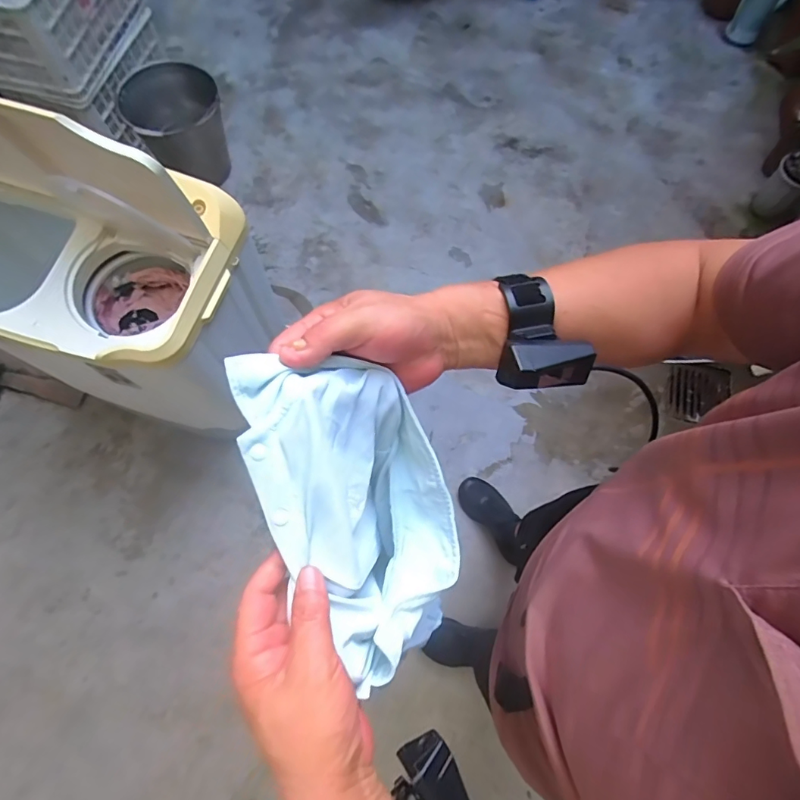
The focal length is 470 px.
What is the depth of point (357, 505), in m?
0.276
